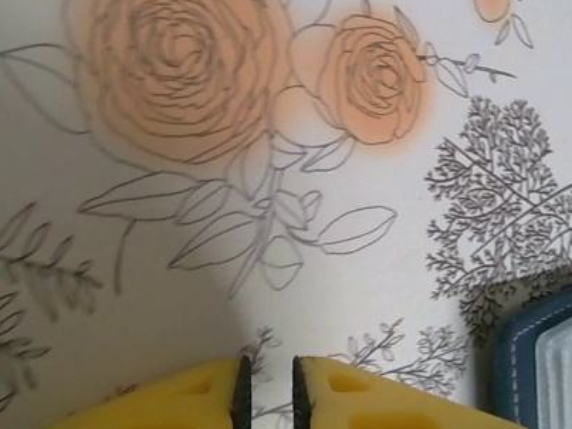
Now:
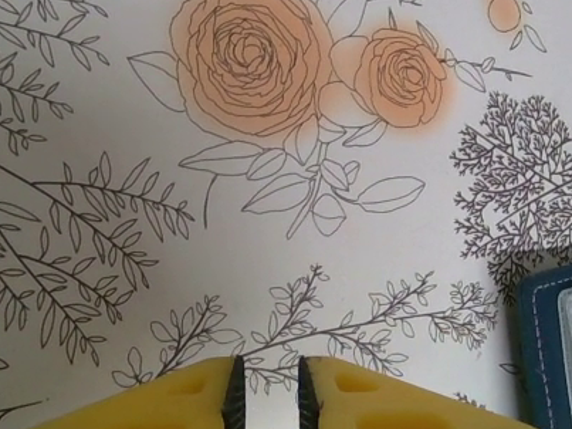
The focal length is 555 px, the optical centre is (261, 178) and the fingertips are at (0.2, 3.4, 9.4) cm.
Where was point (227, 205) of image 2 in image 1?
[148, 261]
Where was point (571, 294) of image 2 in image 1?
[549, 337]
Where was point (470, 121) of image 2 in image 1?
[449, 133]
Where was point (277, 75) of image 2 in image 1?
[218, 79]
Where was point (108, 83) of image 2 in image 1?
out of view
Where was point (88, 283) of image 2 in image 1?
out of view
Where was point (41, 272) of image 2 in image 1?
out of view
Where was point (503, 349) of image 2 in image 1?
[471, 398]
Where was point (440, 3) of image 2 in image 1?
out of view
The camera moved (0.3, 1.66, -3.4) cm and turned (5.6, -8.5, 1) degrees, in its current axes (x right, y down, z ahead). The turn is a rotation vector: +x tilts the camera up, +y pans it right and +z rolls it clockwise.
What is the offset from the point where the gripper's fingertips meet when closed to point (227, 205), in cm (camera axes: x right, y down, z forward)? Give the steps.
Same point in image 1: (148, 261)
Lens distortion: small
With the camera's turn undone = (148, 261) rotated by (-5.6, 8.5, -1) degrees = (232, 317)
Disparity in y = 317 - 205 = 112 px
Pixels from centre = 317 - 178 = 139 px
Depth = (focal length * move down - pixels from centre * move ahead) / disparity = (555 * 1.66 - 139 * (-3.4)) / 112 = (921.3 - (-472.6)) / 112 = 1393.9 / 112 = 12.4 cm
Right of the camera = (x - centre x) * depth / focal length = (227 - 261) * 12.4 / 555 = -0.8 cm
Down from the camera = (y - centre y) * depth / focal length = (205 - 178) * 12.4 / 555 = 0.6 cm
From the fingertips = (right, down, depth) - fingertips = (-0.8, 0.6, 12.4) - (0.2, 3.4, 9.4) = (-1.0, -2.8, 3.0) cm
Would closing now pinch that exact spot? no
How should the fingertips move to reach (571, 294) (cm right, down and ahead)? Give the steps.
Same point in image 1: (549, 337)
Lens distortion: small
With the camera's turn undone = (549, 337) rotated by (-5.6, 8.5, -1) degrees = (680, 410)
Disparity in y = 410 - 294 = 116 px
Pixels from centre = 410 - 178 = 232 px
Depth = (focal length * move down - pixels from centre * move ahead) / disparity = (555 * 1.66 - 232 * (-3.4)) / 116 = (921.3 - (-788.8)) / 116 = 1710.1 / 116 = 14.7 cm
Right of the camera = (x - centre x) * depth / focal length = (571 - 261) * 14.7 / 555 = 8.2 cm
Down from the camera = (y - centre y) * depth / focal length = (294 - 178) * 14.7 / 555 = 3.1 cm
From the fingertips = (right, down, depth) - fingertips = (8.2, 3.1, 14.7) - (0.2, 3.4, 9.4) = (8.0, -0.3, 5.3) cm
Would closing now pinch that exact spot? no
